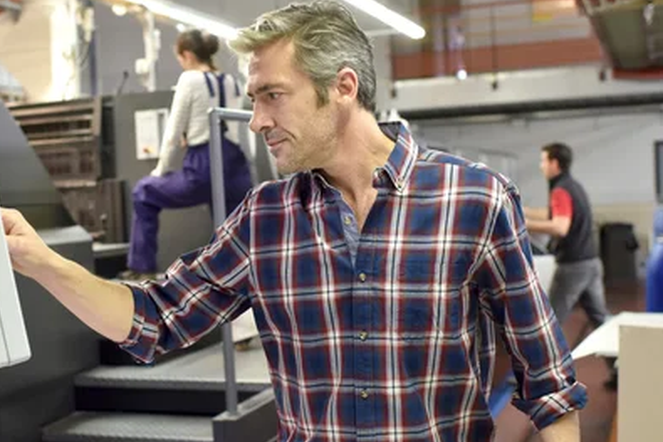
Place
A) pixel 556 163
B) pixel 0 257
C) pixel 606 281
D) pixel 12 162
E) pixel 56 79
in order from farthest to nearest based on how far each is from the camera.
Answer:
pixel 606 281, pixel 56 79, pixel 556 163, pixel 12 162, pixel 0 257

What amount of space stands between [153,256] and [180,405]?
90cm

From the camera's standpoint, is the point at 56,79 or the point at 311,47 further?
the point at 56,79

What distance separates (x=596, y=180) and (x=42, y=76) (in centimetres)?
1007

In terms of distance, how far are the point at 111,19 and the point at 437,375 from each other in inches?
557

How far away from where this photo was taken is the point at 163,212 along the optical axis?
5.57 meters

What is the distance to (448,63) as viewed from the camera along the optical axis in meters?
15.2

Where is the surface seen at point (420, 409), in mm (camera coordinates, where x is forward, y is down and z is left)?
(1549, 300, -142)

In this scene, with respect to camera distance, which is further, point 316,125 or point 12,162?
point 12,162

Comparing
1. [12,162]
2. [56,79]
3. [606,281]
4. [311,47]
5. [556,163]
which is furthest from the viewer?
[606,281]

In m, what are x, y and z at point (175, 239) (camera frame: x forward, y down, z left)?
(5.49, 0.10, 0.89)

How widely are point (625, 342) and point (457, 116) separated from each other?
12533 mm

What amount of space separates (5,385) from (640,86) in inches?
469

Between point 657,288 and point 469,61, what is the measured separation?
9.42m

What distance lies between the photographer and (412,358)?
155cm

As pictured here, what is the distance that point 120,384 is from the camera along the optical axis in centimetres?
417

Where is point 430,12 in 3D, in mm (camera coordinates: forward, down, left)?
(16034, -3375, -1598)

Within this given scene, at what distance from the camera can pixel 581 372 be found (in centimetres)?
696

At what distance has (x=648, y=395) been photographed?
2646 millimetres

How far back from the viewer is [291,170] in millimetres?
1571

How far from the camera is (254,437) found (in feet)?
11.6

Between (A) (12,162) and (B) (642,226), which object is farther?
(B) (642,226)

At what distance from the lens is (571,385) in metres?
1.53
